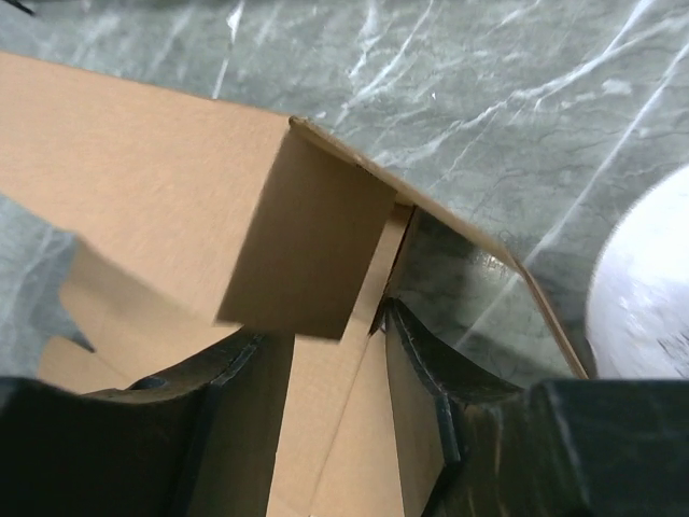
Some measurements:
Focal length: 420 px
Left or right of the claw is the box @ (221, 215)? left
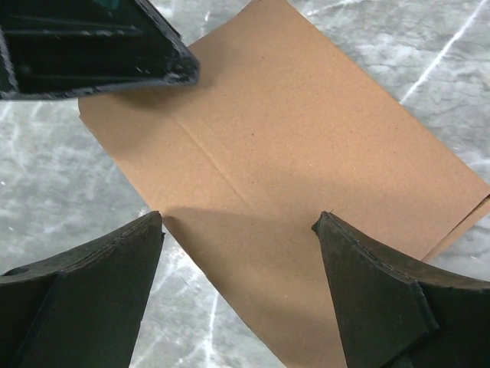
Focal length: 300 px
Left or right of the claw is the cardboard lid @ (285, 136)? right
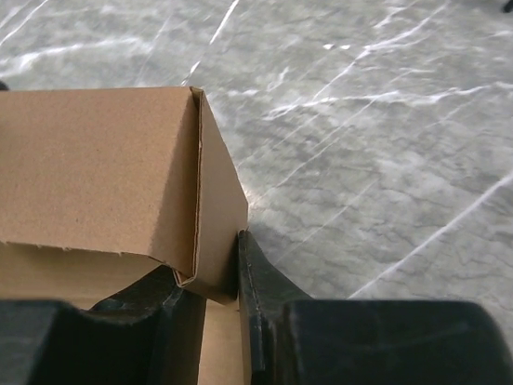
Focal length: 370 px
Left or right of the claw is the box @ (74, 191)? left
